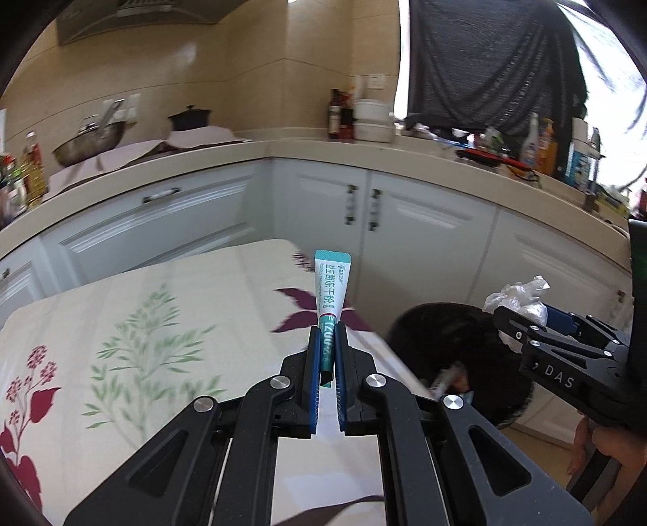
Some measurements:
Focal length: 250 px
* **the point at (375, 244) depth value:** 27.7 inches
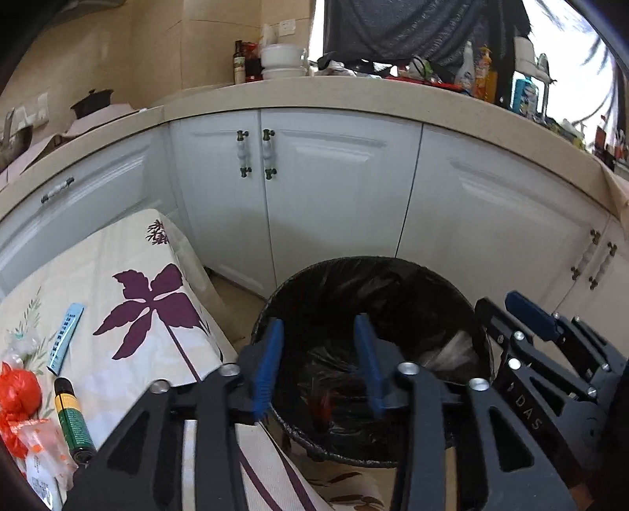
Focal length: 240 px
* **the point at (502, 184) depth value:** 12.1 inches
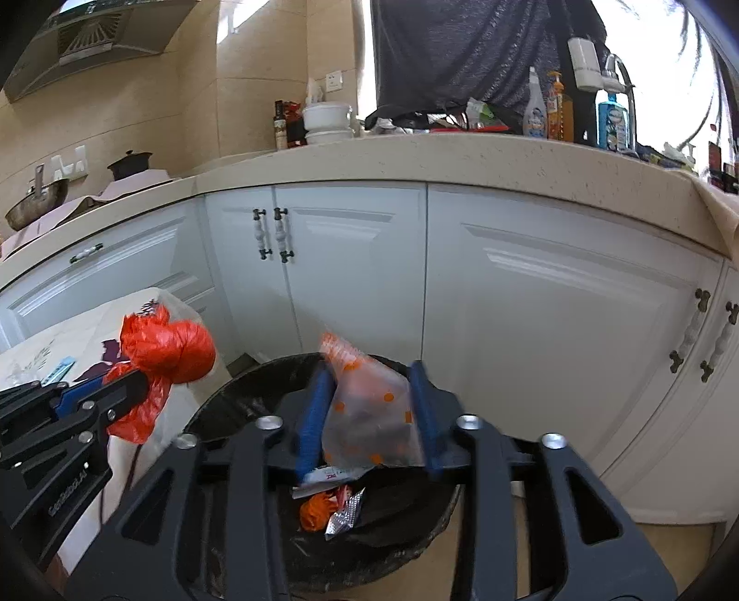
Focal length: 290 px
* **the point at (211, 161) depth value:** 33.3 inches
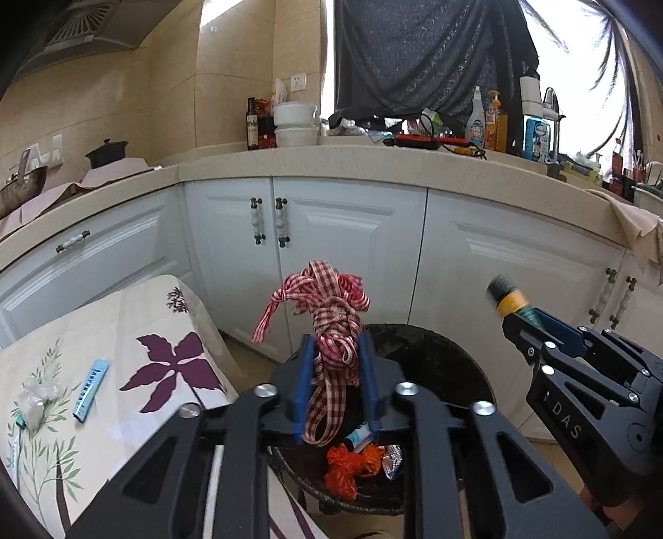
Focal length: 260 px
* **the point at (287, 470) depth value:** 7.2 inches
